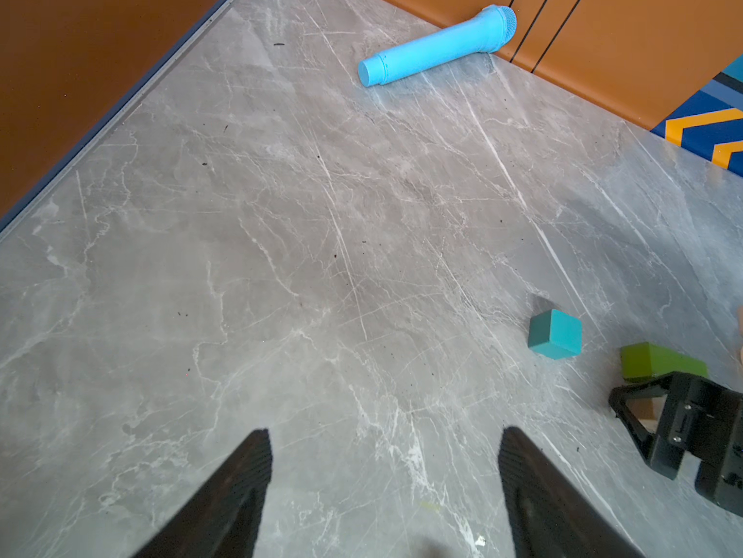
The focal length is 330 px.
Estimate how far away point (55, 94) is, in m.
0.286
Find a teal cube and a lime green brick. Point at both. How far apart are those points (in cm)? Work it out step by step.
Teal cube: pixel (555, 330), depth ≈ 27.8 cm
Lime green brick: pixel (649, 360), depth ≈ 28.9 cm
Gap across the image ≈ 9.3 cm
Depth gap = 28.9 - 27.8 = 1.1 cm
Straight-line distance = √(gap across the image² + depth gap²) = √(9.3² + 1.1²) = 9.4 cm
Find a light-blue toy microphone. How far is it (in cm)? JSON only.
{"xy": [484, 32], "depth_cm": 41.2}
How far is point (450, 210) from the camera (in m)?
0.339
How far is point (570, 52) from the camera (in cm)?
45.3
